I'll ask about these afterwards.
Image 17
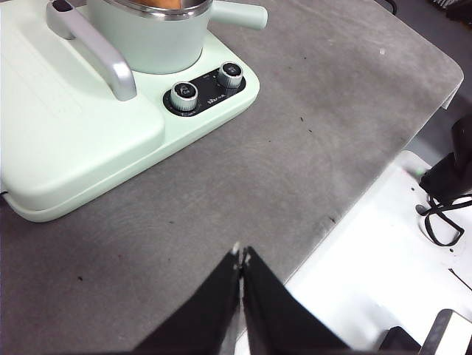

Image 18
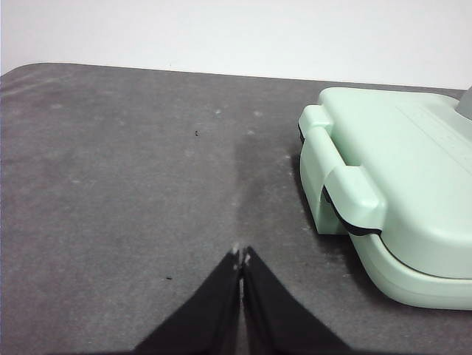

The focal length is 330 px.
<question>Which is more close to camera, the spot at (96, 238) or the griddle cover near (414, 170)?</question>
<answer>The griddle cover near (414, 170)</answer>
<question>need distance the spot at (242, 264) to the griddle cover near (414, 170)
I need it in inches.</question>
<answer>7.2 in</answer>
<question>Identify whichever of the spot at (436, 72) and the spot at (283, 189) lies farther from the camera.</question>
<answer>The spot at (436, 72)</answer>
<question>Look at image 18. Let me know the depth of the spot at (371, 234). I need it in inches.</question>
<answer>9.0 in</answer>
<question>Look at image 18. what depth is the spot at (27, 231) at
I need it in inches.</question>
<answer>11.1 in</answer>
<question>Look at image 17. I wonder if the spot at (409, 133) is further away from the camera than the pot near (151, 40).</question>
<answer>Yes</answer>
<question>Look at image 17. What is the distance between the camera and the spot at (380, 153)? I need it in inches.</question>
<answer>22.3 in</answer>
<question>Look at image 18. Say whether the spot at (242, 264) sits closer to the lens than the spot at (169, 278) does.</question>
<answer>Yes</answer>
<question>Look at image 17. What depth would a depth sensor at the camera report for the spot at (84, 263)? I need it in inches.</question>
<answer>13.8 in</answer>
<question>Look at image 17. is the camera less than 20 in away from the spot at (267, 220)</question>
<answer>Yes</answer>
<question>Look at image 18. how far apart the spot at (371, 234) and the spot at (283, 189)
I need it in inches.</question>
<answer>5.6 in</answer>
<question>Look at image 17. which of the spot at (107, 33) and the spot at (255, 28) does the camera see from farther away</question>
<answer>The spot at (255, 28)</answer>
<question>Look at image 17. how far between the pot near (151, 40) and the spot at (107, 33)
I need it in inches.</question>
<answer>2.2 in</answer>
